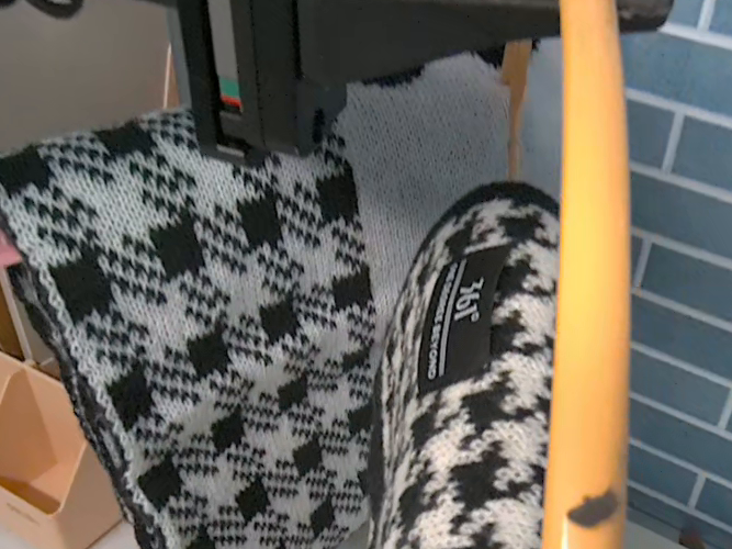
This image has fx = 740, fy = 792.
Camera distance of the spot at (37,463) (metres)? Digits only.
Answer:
0.576
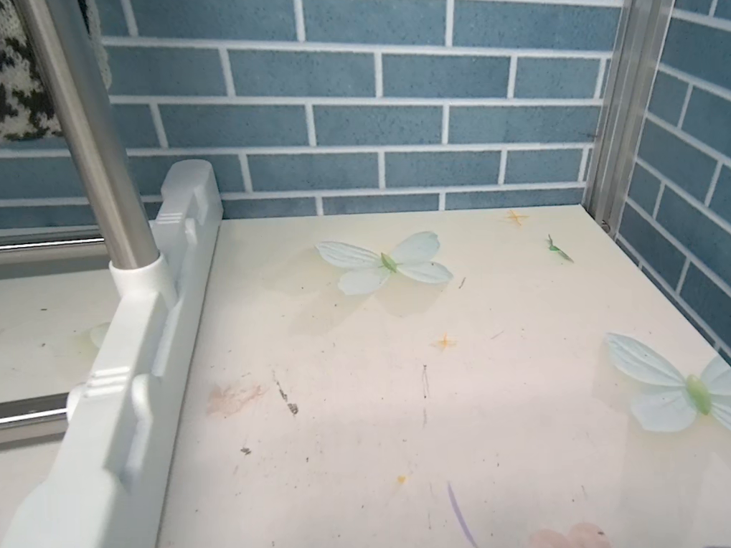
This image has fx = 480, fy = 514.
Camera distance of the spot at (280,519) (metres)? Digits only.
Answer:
0.223
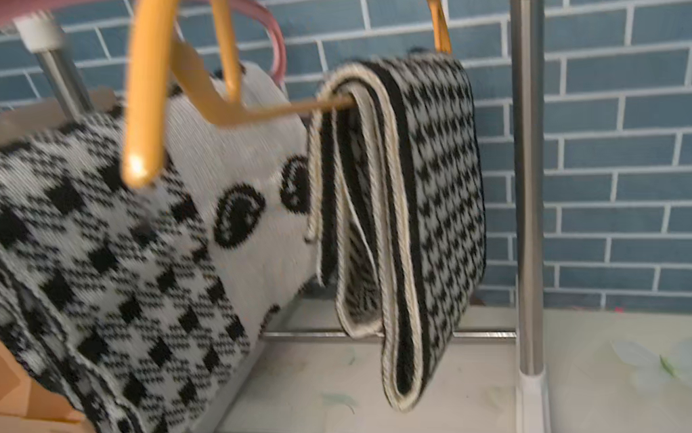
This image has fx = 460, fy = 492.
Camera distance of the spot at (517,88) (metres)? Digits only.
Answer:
0.313
